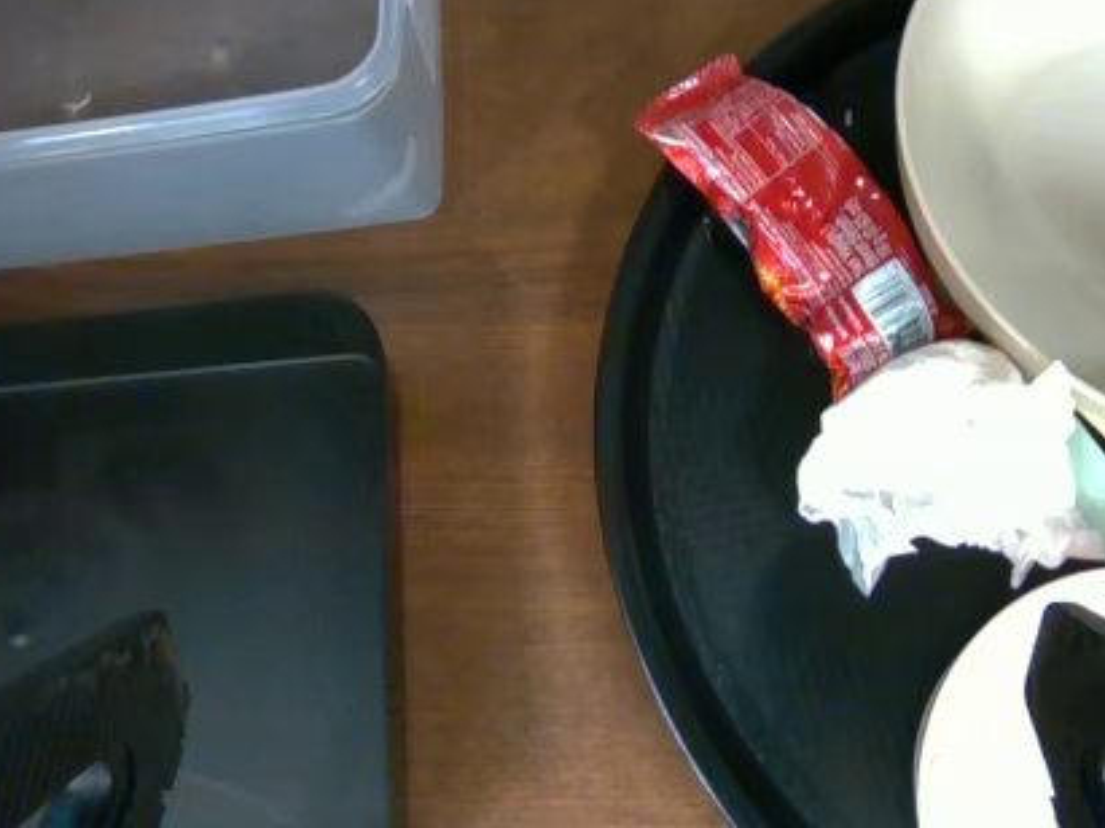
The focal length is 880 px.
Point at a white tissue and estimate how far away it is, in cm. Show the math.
Pixel: (936, 463)
Endpoints: (799, 498), (1069, 446)
Apparent size = √((1069 - 799)² + (498 - 446)²) = 275 px
True size ≈ 7.7 cm
Distance = focal length × true size / apparent size = 880 × 7.7 / 275 = 24.6 cm
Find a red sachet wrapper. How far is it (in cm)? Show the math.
Pixel: (781, 178)
Endpoints: (754, 258), (869, 173)
Apparent size = √((869 - 754)² + (258 - 173)²) = 143 px
True size ≈ 4.4 cm
Distance = focal length × true size / apparent size = 880 × 4.4 / 143 = 27.1 cm
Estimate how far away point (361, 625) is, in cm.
27.2
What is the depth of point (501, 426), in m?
0.29
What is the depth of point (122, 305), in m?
0.31
